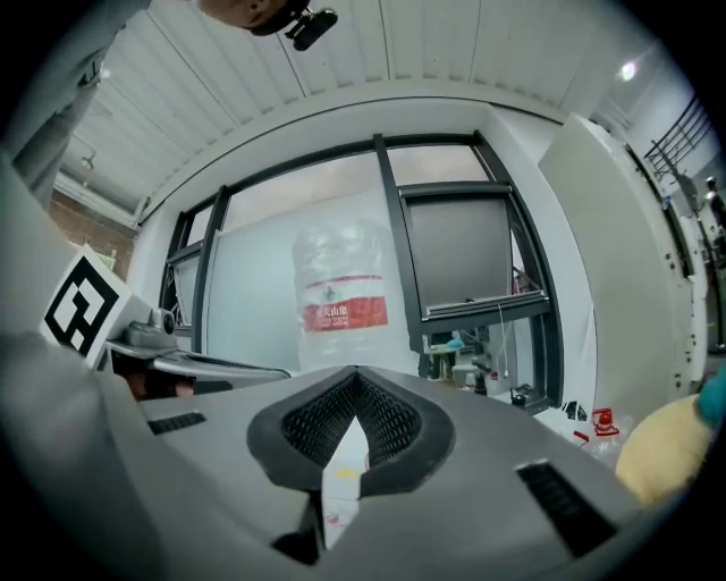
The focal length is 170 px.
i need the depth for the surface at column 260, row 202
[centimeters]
Around 138 cm.

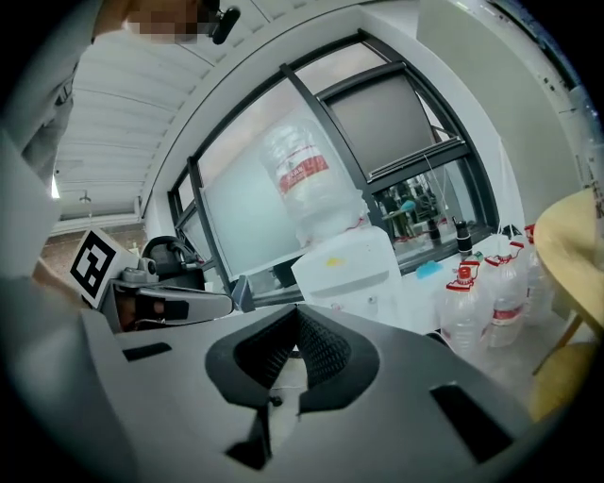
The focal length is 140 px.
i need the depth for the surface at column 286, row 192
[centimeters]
Around 48 cm.

